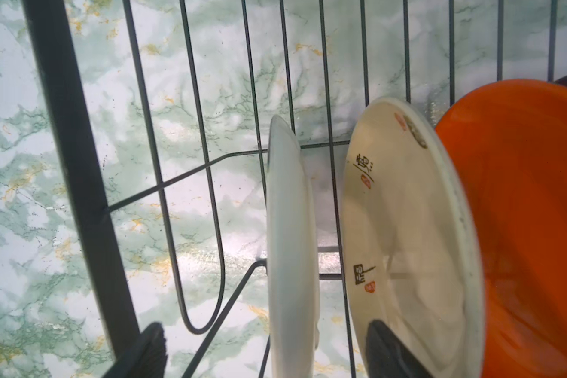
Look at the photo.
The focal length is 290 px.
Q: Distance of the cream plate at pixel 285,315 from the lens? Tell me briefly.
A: I'd estimate 11.2 cm.
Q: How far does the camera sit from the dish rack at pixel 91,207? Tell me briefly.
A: Approximately 10.5 cm.
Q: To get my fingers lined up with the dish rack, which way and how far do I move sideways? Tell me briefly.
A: Maybe 6.2 cm left.
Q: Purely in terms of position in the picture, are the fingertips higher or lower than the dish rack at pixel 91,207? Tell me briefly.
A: The fingertips are lower in the picture.
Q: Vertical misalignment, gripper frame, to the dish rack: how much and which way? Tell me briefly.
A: Shift 3.1 cm up to line up.
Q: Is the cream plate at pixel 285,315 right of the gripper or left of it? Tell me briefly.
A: Going by the photo, right.
